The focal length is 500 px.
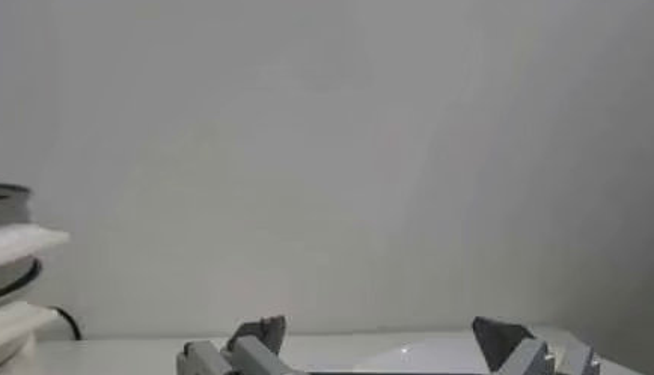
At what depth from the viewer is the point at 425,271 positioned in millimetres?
669

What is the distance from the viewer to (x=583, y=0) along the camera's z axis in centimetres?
62.9

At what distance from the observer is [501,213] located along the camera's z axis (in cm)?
66.0

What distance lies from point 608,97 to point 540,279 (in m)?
0.259

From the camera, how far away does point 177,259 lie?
678 millimetres

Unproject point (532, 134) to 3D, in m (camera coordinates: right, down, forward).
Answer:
(0.274, -0.070, 0.649)

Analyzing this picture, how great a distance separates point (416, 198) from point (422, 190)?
0.013 metres

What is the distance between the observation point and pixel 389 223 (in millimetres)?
664

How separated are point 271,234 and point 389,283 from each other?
173 millimetres

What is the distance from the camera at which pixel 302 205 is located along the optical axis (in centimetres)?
66.6

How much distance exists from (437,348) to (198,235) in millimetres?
344

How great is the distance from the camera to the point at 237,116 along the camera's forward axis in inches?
25.99

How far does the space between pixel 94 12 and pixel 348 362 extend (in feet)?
1.774

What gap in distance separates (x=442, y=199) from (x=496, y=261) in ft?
0.378

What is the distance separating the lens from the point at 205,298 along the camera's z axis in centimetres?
67.9

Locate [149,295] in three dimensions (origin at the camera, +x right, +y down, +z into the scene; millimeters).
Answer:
(-240, 149, 683)

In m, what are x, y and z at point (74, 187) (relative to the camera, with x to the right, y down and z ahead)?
(-0.333, 0.001, 0.676)

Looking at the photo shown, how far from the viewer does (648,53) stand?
632 millimetres
